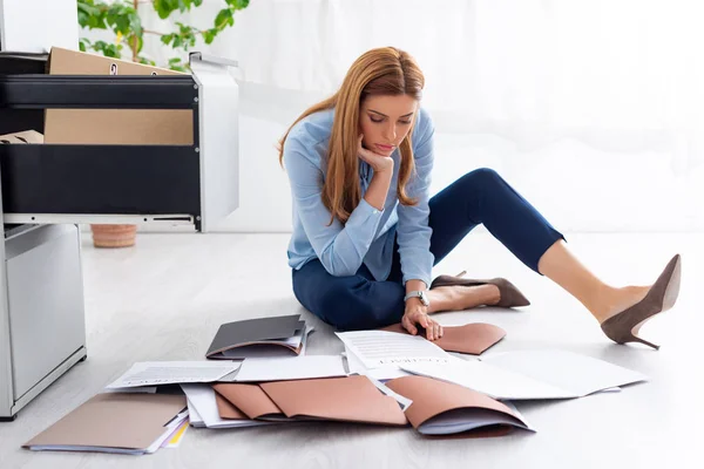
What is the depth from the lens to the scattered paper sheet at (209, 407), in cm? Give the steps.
Opposite edges: (180, 385), (267, 423)
True span across the view ≈ 18.0 cm
Span in the image = √((267 - 180)² + (423 - 385)²) = 95 px
Focal length ≈ 800 px
Depth = focal length × true span / span in the image = 800 × 18.0 / 95 = 151.6 cm
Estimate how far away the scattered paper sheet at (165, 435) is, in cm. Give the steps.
Opposite edges: (188, 410), (147, 453)
True span across the view ≈ 10.8 cm
Span in the image = √((188 - 147)² + (453 - 410)²) = 59 px
Depth = focal length × true span / span in the image = 800 × 10.8 / 59 = 146.4 cm
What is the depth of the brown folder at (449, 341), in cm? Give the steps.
Opposite edges: (383, 329), (503, 330)
True span across the view ≈ 30.3 cm
Span in the image = √((503 - 383)² + (330 - 329)²) = 120 px
Depth = focal length × true span / span in the image = 800 × 30.3 / 120 = 202.0 cm
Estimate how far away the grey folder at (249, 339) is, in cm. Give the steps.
Opposite edges: (212, 340), (305, 333)
True span across the view ≈ 22.2 cm
Span in the image = √((305 - 212)² + (340 - 333)²) = 93 px
Depth = focal length × true span / span in the image = 800 × 22.2 / 93 = 191.0 cm
